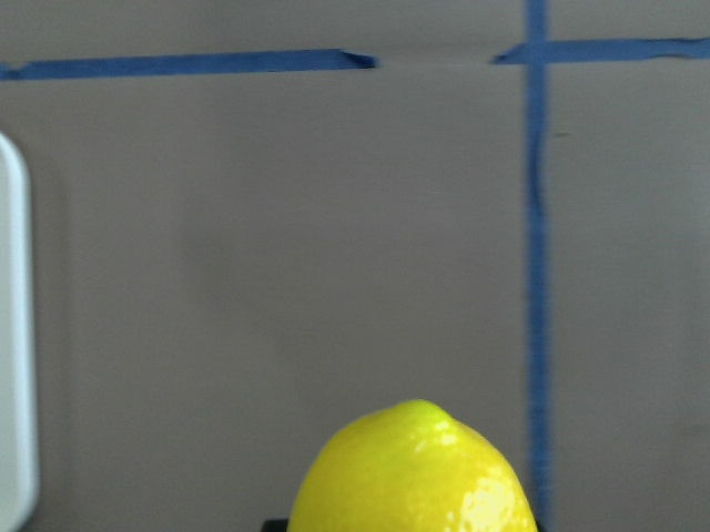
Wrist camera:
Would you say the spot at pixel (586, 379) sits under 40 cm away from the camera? Yes
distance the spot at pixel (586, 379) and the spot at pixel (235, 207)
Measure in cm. Best guess: 18.7 cm.
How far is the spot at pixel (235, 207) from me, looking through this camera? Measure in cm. Somewhere near 25.7 cm.
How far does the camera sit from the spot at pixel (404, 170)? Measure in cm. Maybe 24.6 cm.
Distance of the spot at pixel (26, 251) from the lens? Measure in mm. I'd say 271 mm.
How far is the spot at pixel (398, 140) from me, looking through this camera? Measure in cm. Somewhere near 24.6 cm.
